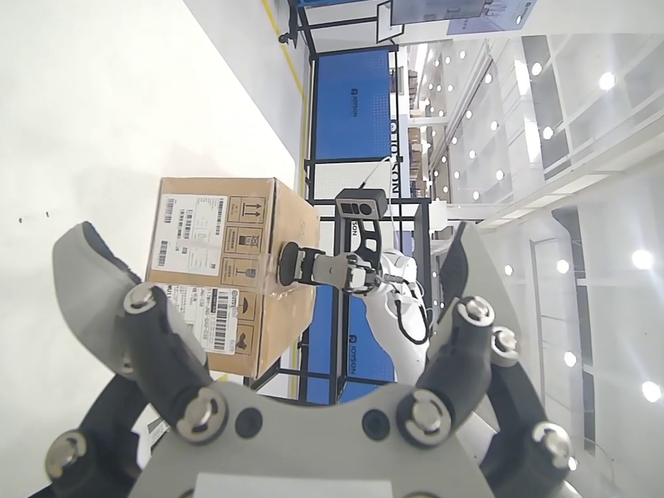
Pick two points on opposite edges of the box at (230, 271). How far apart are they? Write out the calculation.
Actual span ≈ 22.6 cm
Endpoints: (223, 371), (238, 179)
Apparent span = sqrt((238 - 223)^2 + (371 - 179)^2) = 193 px
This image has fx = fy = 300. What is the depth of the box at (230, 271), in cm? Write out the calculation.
Depth = focal length * actual span / apparent span = 300 * 22.6 / 193 = 35.1 cm
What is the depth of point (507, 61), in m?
4.381
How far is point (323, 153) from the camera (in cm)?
360.5
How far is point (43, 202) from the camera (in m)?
0.252
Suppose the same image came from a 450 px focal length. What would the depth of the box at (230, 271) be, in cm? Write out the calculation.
Depth = focal length * actual span / apparent span = 450 * 22.6 / 193 = 52.7 cm
